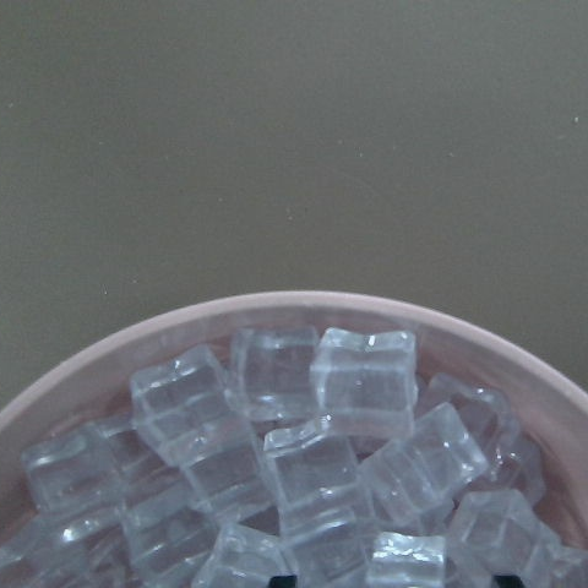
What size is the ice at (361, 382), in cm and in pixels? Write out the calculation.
True span ≈ 2.6 cm
Edge pixels: (313, 381), (416, 385)
Apparent span = sqrt((416 - 313)^2 + (385 - 381)^2) = 103 px
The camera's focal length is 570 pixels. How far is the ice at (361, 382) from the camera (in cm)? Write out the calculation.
Distance = focal length * true span / apparent span = 570 * 2.6 / 103 = 14.4 cm
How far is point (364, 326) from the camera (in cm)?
14.0
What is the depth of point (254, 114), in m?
0.233
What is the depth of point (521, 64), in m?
0.230
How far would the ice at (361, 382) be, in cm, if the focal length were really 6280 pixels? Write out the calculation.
Distance = focal length * true span / apparent span = 6280 * 2.6 / 103 = 158.5 cm
